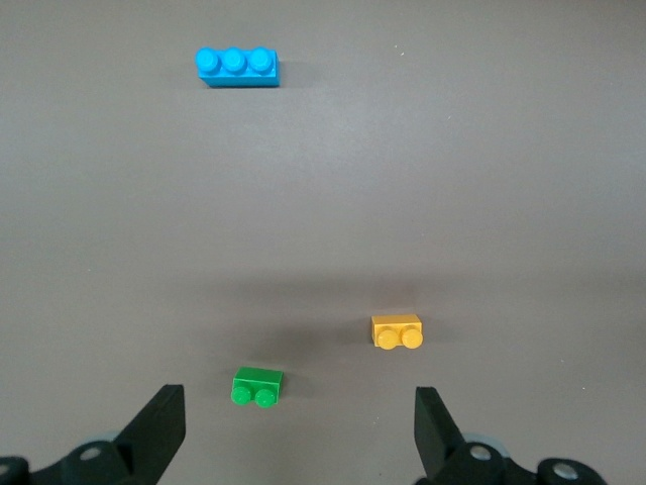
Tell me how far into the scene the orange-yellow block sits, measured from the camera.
Roughly 508 mm.
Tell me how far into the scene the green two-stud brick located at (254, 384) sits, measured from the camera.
Roughly 526 mm.
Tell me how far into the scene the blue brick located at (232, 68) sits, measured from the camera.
Roughly 463 mm.
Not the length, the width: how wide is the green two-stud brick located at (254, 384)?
Roughly 41 mm.
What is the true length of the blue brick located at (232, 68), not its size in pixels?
Roughly 97 mm.
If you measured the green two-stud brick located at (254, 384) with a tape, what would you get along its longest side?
Roughly 62 mm.
